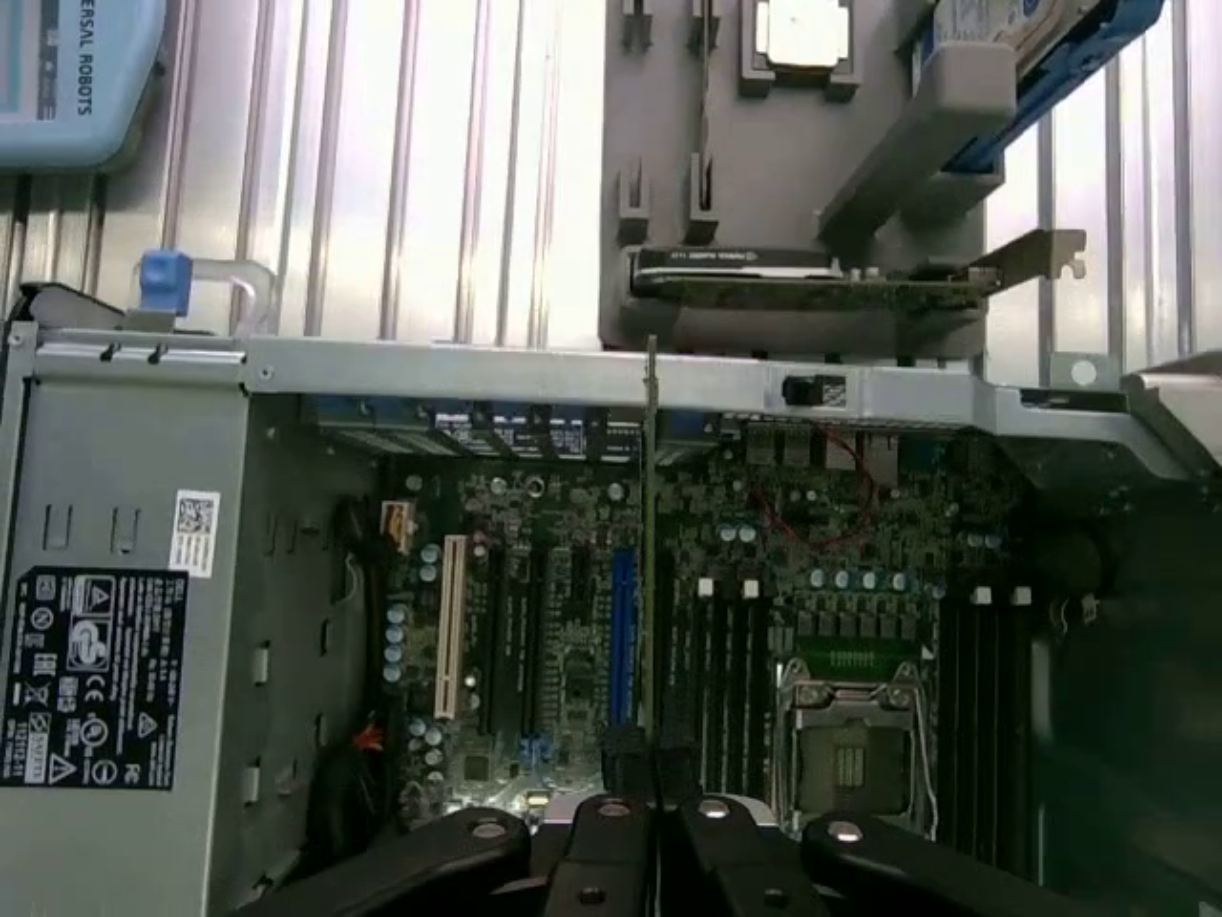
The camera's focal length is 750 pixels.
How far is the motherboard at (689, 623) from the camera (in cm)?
36.8
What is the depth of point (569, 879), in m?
0.087
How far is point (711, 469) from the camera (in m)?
0.377
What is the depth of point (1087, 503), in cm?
33.4
